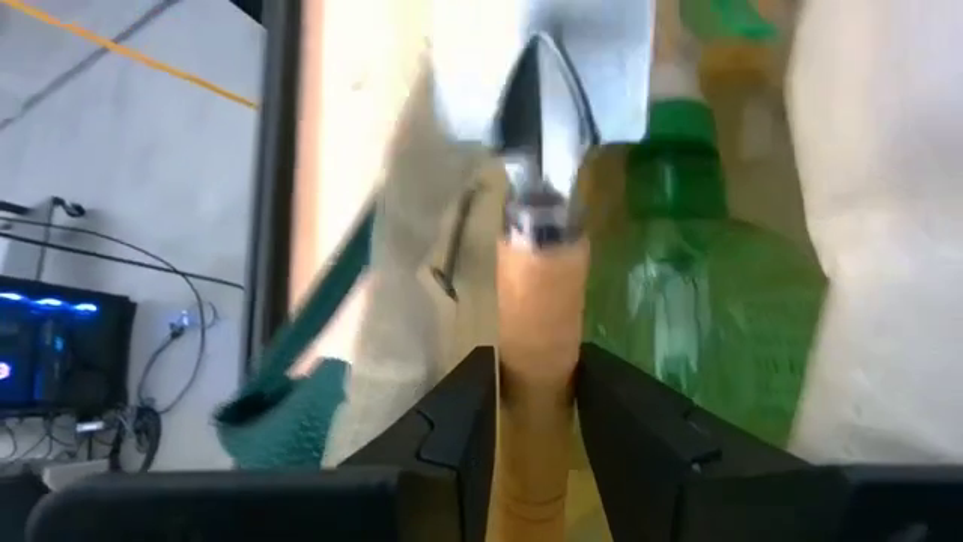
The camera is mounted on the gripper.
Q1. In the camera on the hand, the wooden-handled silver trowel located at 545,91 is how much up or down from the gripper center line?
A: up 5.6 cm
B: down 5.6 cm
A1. A

